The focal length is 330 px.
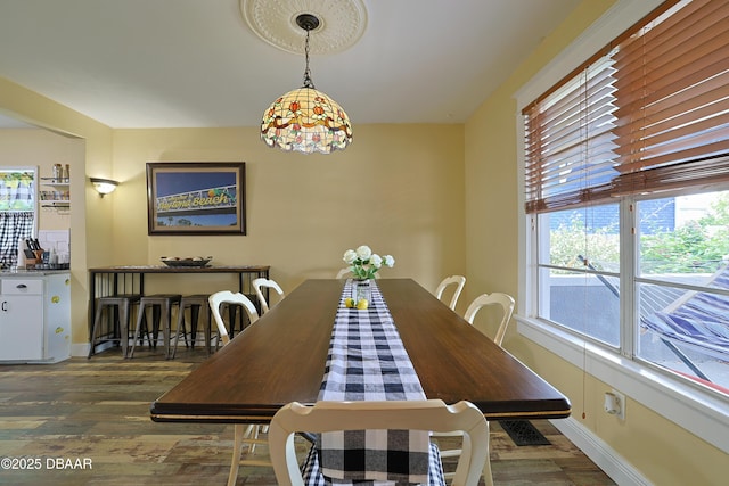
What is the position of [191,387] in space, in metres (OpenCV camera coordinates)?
(-0.45, 0.38, 0.86)

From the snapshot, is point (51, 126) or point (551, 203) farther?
point (51, 126)

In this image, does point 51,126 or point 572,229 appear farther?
point 51,126

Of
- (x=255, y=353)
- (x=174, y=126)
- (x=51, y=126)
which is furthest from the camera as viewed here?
(x=174, y=126)

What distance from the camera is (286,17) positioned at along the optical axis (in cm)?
181

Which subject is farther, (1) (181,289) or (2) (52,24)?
(1) (181,289)

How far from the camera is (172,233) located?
3.88m

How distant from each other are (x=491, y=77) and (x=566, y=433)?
8.61ft

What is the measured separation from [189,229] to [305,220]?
137 centimetres

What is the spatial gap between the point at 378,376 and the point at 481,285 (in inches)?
105

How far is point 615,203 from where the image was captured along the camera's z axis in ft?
5.45

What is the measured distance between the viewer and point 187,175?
3863 millimetres

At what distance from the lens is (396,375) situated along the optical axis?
0.94m

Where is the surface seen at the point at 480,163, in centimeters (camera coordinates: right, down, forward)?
(118, -81, 336)

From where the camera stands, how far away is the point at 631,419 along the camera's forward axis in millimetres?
1521

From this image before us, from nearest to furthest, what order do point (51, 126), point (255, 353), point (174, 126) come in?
1. point (255, 353)
2. point (51, 126)
3. point (174, 126)

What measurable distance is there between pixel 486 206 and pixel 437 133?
3.86 ft

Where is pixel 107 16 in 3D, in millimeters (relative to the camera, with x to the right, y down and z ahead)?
(-1514, -1336, 1940)

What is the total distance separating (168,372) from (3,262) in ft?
8.78

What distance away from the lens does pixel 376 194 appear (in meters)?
3.86

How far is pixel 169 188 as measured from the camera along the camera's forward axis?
3.87m

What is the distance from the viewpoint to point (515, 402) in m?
0.79

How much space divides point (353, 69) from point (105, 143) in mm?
3142
